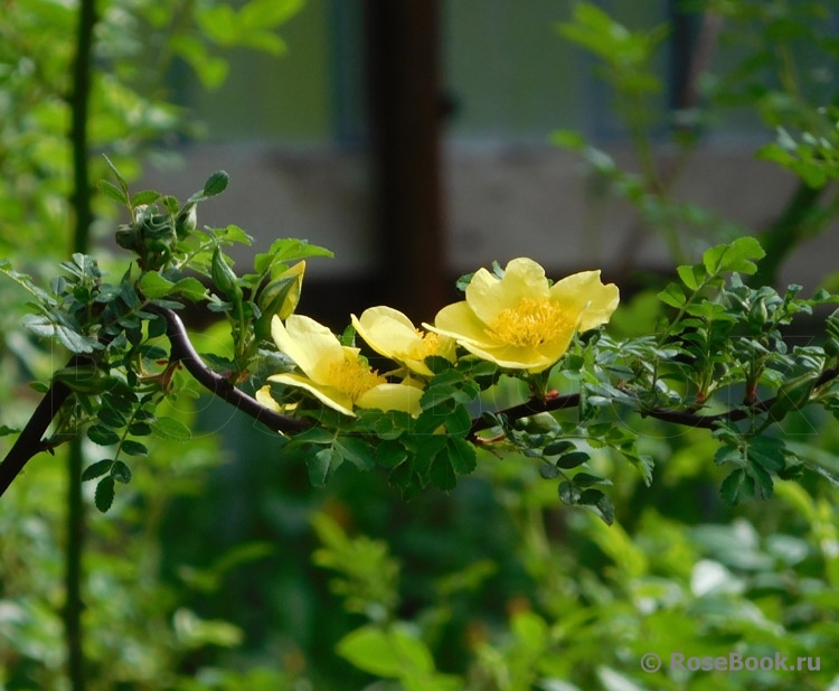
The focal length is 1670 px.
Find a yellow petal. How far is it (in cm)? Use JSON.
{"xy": [512, 356], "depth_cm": 44.8}
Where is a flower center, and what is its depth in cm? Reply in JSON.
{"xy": [530, 323], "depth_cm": 46.0}
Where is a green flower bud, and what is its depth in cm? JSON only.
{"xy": [225, 278], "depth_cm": 45.4}
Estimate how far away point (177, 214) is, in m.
0.47
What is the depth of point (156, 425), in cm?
47.4
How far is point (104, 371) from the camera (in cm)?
45.3
